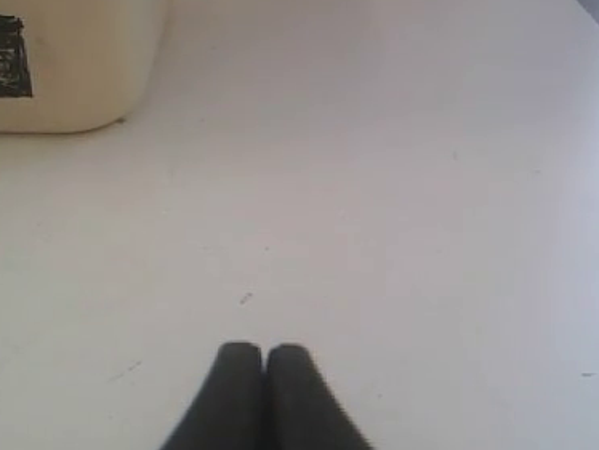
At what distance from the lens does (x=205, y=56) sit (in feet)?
1.798

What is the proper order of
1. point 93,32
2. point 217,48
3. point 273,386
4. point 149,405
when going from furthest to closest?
point 217,48 → point 93,32 → point 149,405 → point 273,386

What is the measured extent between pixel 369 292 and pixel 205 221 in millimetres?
94

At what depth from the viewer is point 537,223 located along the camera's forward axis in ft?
1.376

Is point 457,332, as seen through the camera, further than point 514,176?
No

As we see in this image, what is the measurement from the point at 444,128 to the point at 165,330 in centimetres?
22.9

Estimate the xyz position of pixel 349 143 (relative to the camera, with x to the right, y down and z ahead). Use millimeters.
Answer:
(30, -49, 471)

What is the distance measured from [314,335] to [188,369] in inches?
2.27

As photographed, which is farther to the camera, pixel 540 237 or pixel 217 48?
pixel 217 48

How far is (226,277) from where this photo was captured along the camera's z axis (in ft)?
1.235

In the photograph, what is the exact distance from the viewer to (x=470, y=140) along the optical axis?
1.571ft

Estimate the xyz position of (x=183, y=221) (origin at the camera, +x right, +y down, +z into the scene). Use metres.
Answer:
(-0.060, -0.002, 0.407)

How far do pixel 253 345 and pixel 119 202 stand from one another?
12.4 centimetres

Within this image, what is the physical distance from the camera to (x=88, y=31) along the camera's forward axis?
39.7cm

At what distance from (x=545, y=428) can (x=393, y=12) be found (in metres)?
0.386

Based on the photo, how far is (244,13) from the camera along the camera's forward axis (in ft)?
1.991

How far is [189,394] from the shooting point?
0.322m

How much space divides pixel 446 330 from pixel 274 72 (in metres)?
0.246

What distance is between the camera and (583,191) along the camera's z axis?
0.443m

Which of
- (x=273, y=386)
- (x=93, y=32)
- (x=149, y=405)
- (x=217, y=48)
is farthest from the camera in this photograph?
(x=217, y=48)

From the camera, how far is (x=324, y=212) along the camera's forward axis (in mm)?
419

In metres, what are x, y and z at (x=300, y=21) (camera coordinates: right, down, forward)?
(0.001, -0.156, 0.598)

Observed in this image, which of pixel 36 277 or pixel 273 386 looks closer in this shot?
pixel 273 386
